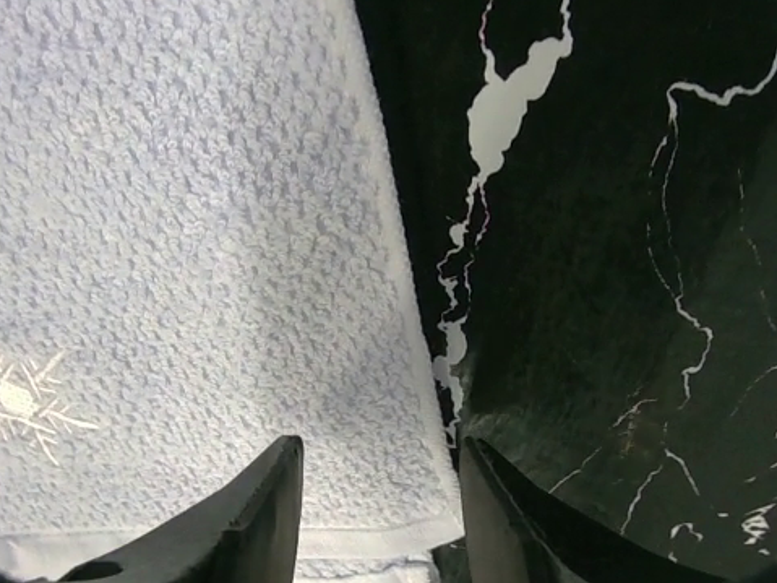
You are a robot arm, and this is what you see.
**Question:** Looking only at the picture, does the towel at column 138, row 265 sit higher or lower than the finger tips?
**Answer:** higher

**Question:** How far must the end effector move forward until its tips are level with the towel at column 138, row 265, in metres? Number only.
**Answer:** 0.037

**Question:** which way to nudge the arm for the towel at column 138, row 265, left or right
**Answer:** left

